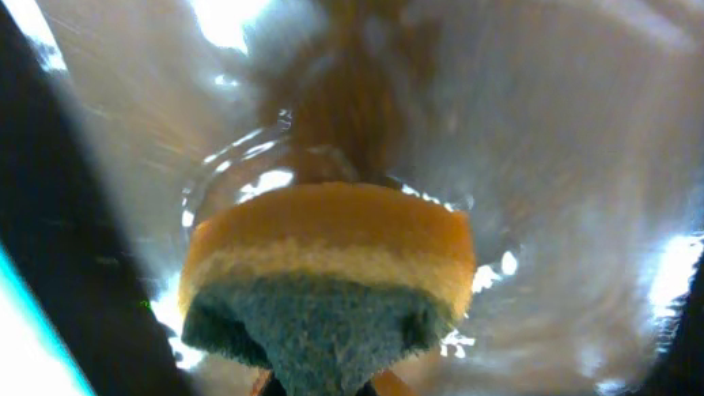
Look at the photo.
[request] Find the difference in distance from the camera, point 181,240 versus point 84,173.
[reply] 0.8 inches
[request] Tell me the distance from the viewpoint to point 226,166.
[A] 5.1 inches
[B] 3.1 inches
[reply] A
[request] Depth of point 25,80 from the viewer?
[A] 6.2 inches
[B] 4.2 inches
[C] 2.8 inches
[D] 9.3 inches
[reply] B
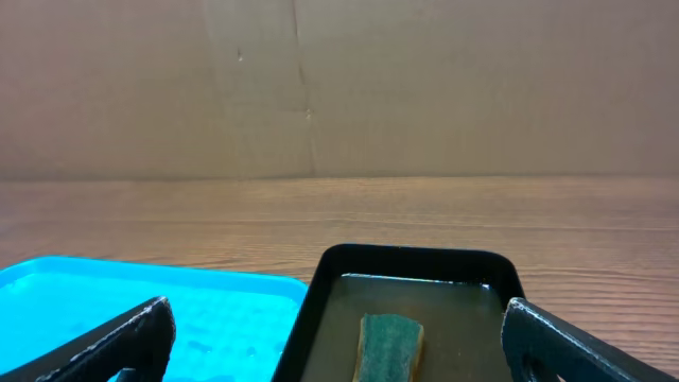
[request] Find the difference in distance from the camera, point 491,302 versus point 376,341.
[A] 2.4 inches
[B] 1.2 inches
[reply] A
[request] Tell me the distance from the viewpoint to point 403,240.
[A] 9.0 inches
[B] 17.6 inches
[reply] B
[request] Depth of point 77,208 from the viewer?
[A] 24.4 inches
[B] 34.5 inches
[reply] A
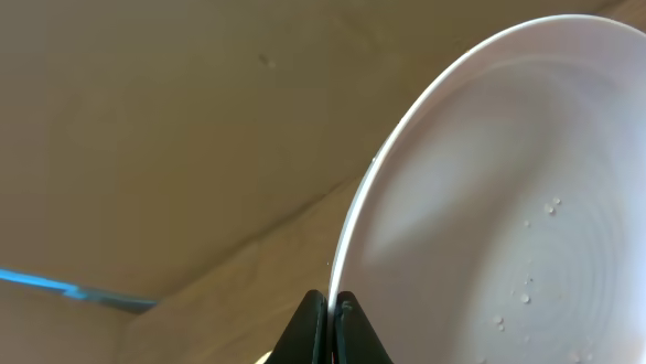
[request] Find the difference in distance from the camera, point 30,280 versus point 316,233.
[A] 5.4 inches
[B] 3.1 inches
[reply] A
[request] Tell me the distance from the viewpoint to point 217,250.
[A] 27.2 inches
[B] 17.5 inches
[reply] A
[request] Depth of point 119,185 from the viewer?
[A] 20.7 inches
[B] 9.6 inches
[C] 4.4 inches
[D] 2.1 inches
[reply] A
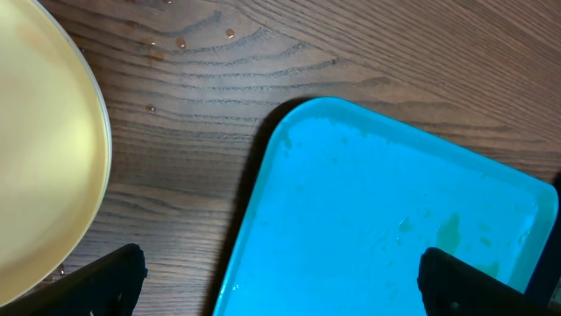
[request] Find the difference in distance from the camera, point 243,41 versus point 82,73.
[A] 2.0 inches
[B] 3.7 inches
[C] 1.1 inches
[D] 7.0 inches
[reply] A
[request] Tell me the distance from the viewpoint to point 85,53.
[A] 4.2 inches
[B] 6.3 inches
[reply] B
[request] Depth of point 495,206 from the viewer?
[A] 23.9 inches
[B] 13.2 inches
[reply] B
